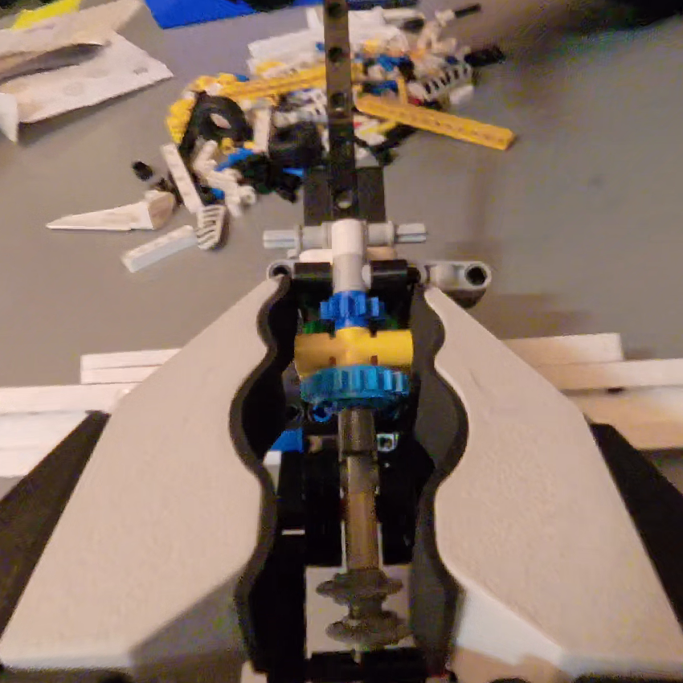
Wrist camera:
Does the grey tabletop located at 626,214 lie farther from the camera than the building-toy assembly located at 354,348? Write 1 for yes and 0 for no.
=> 1
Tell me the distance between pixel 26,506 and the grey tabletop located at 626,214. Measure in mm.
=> 258
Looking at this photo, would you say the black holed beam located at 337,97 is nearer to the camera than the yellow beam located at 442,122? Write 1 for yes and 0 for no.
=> 1
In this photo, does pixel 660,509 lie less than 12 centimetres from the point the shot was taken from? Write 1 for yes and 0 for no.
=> 1
